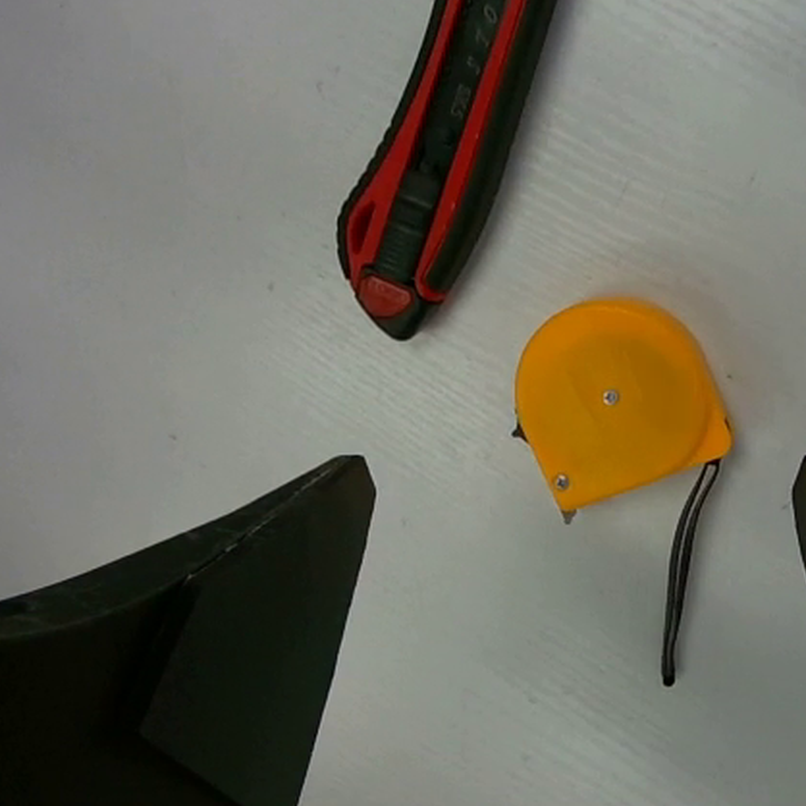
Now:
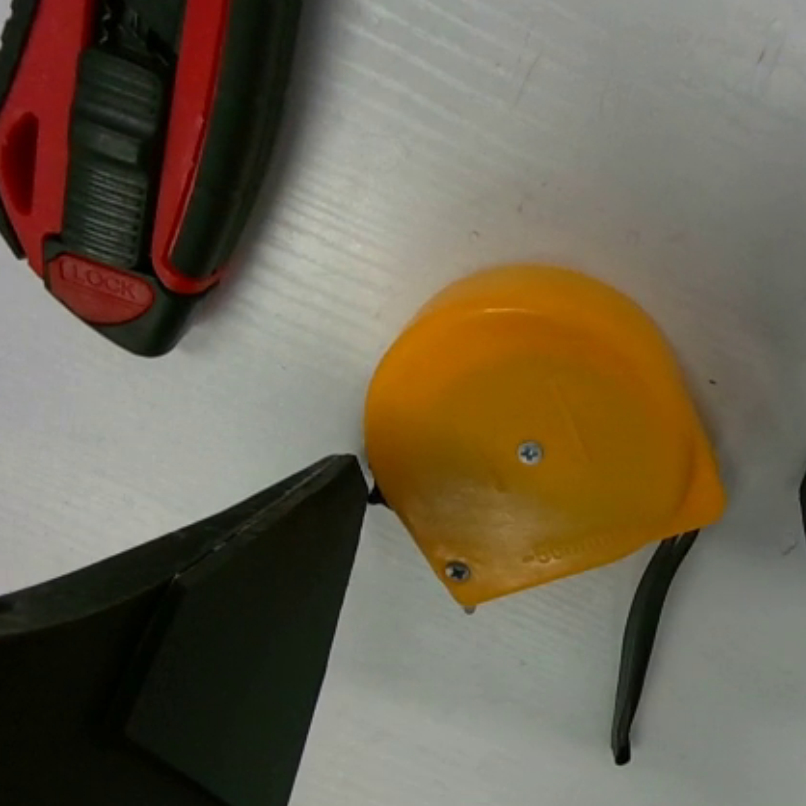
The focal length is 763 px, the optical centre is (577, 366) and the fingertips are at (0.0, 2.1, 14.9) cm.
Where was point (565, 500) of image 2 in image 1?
[629, 433]
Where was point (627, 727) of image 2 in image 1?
[671, 649]
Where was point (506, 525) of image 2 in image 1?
[593, 448]
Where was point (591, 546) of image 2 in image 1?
[643, 468]
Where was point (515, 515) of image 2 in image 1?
[599, 442]
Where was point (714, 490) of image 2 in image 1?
[723, 434]
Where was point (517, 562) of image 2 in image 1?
[598, 476]
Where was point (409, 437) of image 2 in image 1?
[541, 387]
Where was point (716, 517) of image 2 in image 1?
[724, 454]
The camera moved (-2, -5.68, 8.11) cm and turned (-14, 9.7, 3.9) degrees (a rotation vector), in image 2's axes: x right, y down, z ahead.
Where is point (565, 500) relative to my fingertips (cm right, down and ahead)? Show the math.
In image 1: (629, 433)
Lens distortion: small
Without the rotation = (629, 433) rotated by (14, -9.7, -3.9) degrees = (497, 246)
Parallax in y = 246 - 500 = -254 px
Pixels from centre = 246 - 366 = -120 px
Depth = (focal length × move down - pixels from centre × move ahead) / parallax = (763 × (-5.68) - (-120) × 8.11) / (-254) = (-4333.84 - (-973.2)) / (-254) = -3360.64 / (-254) = 13.2 cm
Right of the camera = (x - centre x) × depth / focal length = (565 - 577) × 13.2 / 763 = -0.2 cm
Down from the camera = (y - centre y) × depth / focal length = (500 - 366) × 13.2 / 763 = 2.3 cm
From the fingertips = (right, down, depth) - fingertips = (-0.2, 2.3, 13.2) - (0.0, 2.1, 14.9) = (-0.2, 0.2, -1.7) cm
Would closing now pinch that exact spot? maybe
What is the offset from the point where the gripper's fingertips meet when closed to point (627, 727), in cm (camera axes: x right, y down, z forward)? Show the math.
In image 1: (671, 649)
Lens distortion: small
Without the rotation = (671, 649) rotated by (14, -9.7, -3.9) degrees = (551, 447)
Parallax in y = 447 - 727 = -280 px
Pixels from centre = 447 - 366 = 81 px
Depth = (focal length × move down - pixels from centre × move ahead) / parallax = (763 × (-5.68) - 81 × 8.11) / (-280) = (-4333.84 - 656.91) / (-280) = -4990.75 / (-280) = 17.8 cm
Right of the camera = (x - centre x) × depth / focal length = (627 - 577) × 17.8 / 763 = 1.2 cm
Down from the camera = (y - centre y) × depth / focal length = (727 - 366) × 17.8 / 763 = 8.4 cm
From the fingertips = (right, down, depth) - fingertips = (1.2, 8.4, 17.8) - (0.0, 2.1, 14.9) = (1.2, 6.3, 2.9) cm
Would closing now pinch that exact spot? no
